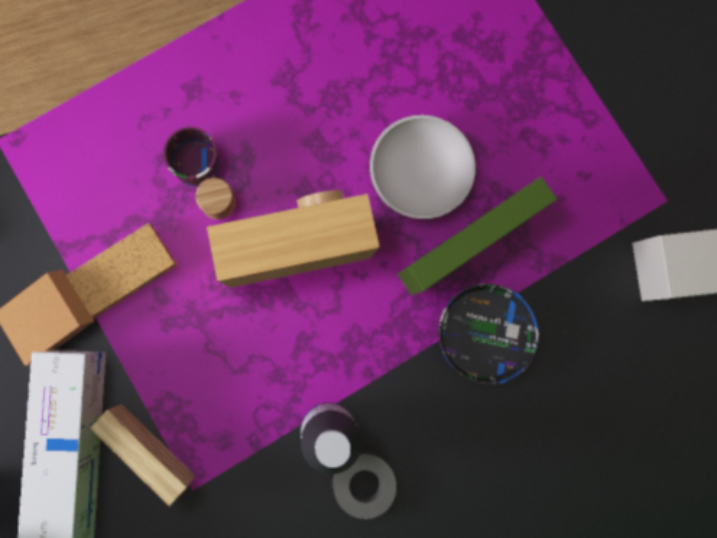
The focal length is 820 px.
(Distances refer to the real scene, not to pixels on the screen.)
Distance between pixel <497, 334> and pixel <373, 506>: 22 cm
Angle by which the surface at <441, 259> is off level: 0°
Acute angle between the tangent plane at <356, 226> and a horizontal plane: 0°
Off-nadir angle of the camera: 6°
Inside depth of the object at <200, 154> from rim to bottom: 5 cm
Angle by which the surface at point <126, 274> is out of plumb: 90°
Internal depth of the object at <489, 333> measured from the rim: 2 cm
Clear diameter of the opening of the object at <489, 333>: 10 cm
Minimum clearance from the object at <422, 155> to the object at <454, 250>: 2 cm
